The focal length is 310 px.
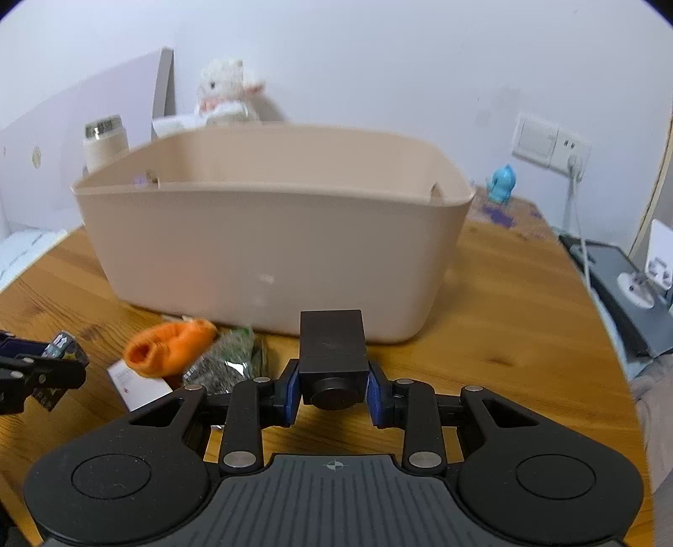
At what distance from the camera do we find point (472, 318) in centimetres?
25.5

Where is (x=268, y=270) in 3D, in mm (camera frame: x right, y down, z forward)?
(-40, -14, 177)

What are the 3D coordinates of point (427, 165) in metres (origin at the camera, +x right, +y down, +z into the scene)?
(0.088, -0.126, 0.279)

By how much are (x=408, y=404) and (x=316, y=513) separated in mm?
46

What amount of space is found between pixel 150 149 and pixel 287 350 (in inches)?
10.07

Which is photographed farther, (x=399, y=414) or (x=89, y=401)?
(x=89, y=401)

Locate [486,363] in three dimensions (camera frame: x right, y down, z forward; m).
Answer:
(0.114, 0.052, 0.217)

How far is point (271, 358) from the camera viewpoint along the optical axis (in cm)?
21.0

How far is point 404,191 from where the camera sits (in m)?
0.32

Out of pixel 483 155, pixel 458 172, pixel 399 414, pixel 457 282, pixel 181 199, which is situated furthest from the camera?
pixel 483 155

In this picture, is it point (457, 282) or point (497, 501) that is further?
point (457, 282)

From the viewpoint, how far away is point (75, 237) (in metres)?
0.33

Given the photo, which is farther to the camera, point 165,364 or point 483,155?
point 483,155

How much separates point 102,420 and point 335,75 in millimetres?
637

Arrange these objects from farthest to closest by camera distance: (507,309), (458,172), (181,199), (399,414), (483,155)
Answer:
(483,155) → (507,309) → (458,172) → (181,199) → (399,414)

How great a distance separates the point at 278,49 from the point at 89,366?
2.080 ft

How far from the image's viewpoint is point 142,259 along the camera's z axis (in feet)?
0.61

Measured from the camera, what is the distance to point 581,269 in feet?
1.44

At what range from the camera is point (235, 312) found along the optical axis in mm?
206

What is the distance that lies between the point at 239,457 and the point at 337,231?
119 millimetres

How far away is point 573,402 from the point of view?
0.18 metres

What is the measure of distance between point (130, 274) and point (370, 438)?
0.20 meters

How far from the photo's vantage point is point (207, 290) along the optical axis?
0.20 metres
